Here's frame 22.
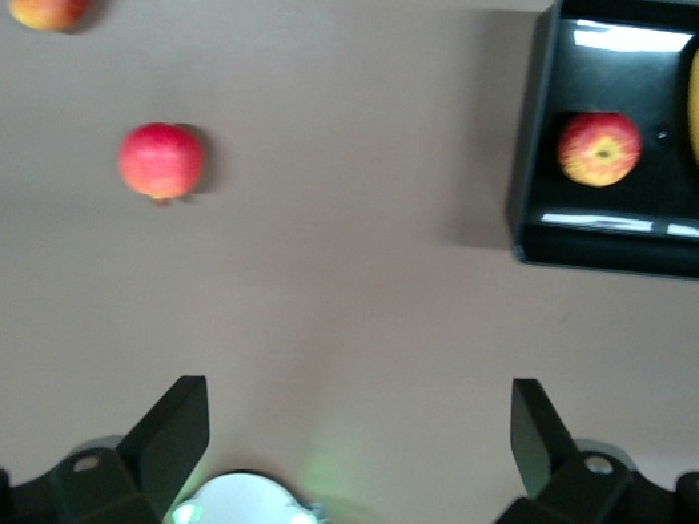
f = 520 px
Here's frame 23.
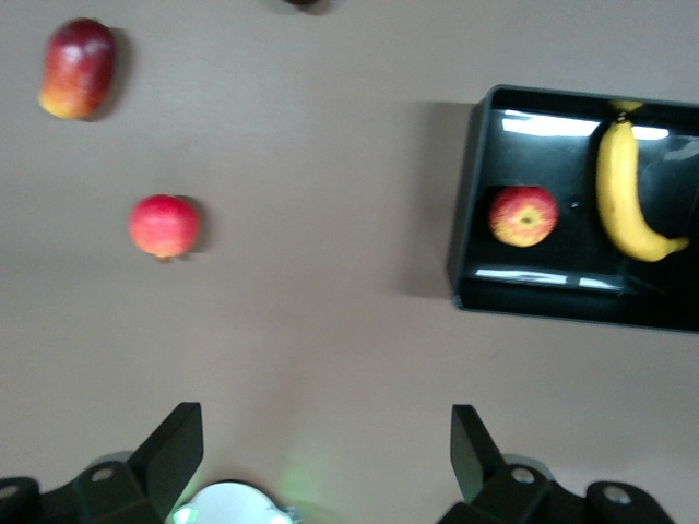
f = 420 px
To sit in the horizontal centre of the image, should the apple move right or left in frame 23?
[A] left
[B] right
[A] left
